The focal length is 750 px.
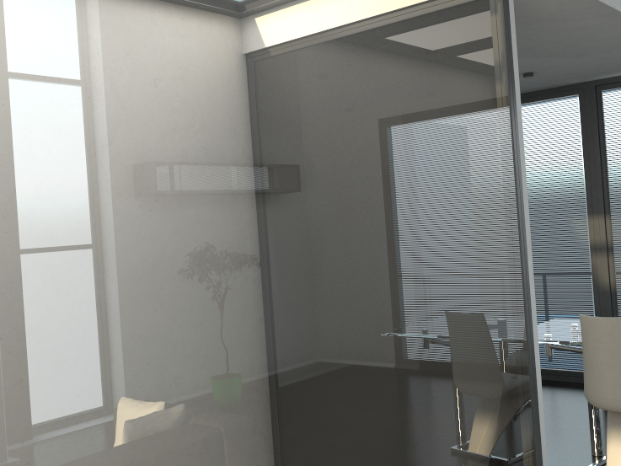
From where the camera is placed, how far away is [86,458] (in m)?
1.73

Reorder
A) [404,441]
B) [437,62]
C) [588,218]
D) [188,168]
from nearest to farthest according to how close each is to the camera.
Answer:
1. [188,168]
2. [404,441]
3. [437,62]
4. [588,218]

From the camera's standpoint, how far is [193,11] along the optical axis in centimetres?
203

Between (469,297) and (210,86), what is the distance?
1542mm

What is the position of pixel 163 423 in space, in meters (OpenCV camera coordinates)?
(-0.37, 0.48, 1.90)

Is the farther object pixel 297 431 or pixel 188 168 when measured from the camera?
pixel 297 431

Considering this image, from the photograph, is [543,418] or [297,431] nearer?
[297,431]

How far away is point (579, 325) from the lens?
211 inches

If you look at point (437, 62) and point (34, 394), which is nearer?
point (34, 394)

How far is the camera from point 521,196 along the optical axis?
3500 mm

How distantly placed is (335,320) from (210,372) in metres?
0.55

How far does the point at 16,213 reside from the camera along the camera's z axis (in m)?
1.63

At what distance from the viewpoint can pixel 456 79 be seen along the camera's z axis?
122 inches

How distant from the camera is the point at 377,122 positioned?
2.66 m

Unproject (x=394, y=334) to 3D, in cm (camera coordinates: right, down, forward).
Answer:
(30, 36, 267)

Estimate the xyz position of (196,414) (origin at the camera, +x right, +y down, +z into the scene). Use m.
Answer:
(-0.30, 0.48, 1.98)

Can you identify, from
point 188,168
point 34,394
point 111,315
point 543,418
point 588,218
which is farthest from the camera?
point 588,218

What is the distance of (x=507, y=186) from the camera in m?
3.40

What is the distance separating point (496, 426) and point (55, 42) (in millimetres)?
2397

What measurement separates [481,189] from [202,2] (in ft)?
5.30

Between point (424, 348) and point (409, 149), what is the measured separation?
0.75 m

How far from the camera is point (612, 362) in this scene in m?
4.24

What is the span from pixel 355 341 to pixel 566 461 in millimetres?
2853
